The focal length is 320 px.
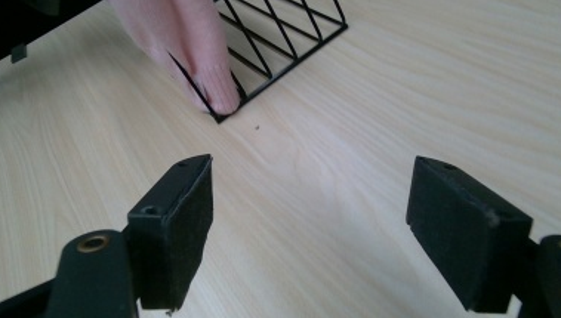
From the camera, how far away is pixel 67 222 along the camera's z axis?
265mm

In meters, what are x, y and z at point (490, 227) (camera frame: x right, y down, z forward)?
(0.044, 0.014, 0.067)

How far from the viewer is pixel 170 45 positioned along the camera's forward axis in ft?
0.82

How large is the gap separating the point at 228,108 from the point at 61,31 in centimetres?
37.7

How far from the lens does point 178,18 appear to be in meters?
0.25

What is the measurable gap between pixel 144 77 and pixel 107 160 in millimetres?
110

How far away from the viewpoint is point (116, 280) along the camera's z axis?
0.06 meters

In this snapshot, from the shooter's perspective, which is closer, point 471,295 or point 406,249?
point 471,295

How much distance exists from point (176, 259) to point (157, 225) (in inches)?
0.40

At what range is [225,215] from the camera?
0.766 ft

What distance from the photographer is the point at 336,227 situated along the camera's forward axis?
8.22 inches

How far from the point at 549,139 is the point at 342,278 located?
16.1cm

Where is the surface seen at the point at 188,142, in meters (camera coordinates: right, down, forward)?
(-0.081, -0.014, 0.282)

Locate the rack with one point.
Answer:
[284,25]

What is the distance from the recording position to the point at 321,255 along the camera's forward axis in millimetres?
201

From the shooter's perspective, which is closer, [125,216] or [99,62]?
[125,216]

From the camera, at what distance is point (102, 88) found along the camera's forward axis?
36.3cm

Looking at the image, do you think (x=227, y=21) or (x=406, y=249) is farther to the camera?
(x=227, y=21)
